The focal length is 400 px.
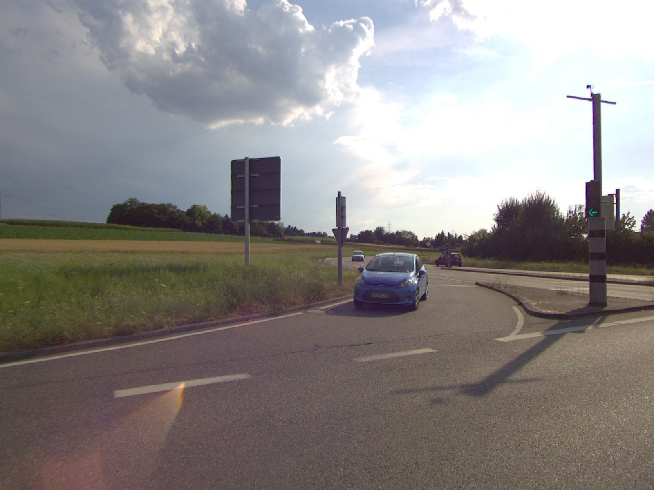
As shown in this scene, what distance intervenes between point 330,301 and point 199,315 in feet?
14.1

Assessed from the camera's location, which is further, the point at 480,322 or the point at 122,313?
the point at 480,322

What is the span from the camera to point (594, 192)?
12.2 m

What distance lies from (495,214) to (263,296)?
5993 cm

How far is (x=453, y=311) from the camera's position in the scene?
31.9 feet

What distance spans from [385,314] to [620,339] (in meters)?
4.40

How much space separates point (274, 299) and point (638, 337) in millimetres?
7580

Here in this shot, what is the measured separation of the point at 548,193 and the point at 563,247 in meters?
9.29

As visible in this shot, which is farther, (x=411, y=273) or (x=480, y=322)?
(x=411, y=273)

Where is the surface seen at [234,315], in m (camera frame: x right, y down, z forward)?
(-1.93, 1.40, 8.37)

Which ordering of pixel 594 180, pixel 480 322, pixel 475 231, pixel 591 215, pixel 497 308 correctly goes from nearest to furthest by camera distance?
pixel 480 322, pixel 497 308, pixel 591 215, pixel 594 180, pixel 475 231

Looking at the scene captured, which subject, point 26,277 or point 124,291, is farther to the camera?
point 26,277

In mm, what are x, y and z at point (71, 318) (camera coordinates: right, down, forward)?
(-3987, 1100, 6298)

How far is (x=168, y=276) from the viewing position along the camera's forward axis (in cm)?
1189

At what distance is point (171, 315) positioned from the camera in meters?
7.84

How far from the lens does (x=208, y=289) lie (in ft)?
35.8

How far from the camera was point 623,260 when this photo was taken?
137ft

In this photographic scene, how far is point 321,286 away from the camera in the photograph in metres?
13.8

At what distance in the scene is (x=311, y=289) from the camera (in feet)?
37.5

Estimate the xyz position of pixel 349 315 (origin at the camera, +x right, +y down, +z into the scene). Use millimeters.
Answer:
(486, 1476, 8742)

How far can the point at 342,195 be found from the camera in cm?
1538

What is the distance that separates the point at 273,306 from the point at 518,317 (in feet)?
18.5

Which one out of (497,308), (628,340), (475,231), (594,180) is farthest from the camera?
(475,231)
